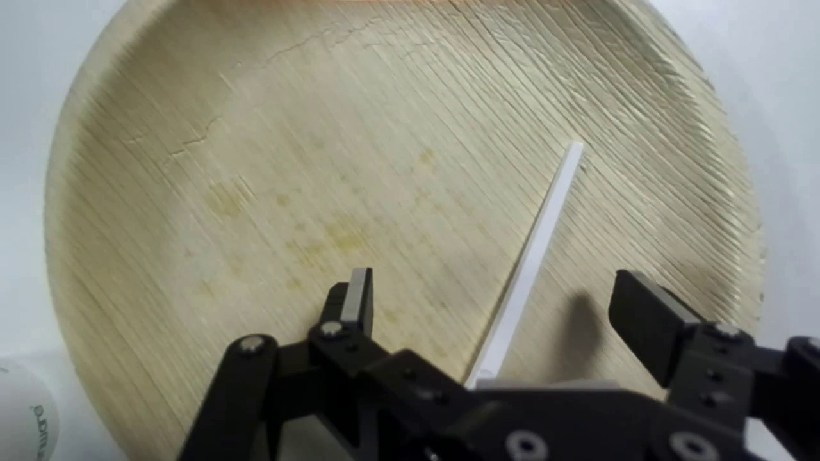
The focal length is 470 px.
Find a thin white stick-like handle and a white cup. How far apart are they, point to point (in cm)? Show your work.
Thin white stick-like handle: at (535, 256), depth ≈ 18.0 cm
White cup: at (25, 410), depth ≈ 18.4 cm
Gap across the image ≈ 20.7 cm
Depth gap = 18.4 - 18.0 = 0.4 cm
Distance = √(gap across the image² + depth gap²) = √(20.7² + 0.4²) = 20.7 cm
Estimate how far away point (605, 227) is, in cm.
17.9
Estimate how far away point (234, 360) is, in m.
0.101
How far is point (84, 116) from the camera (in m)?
0.160
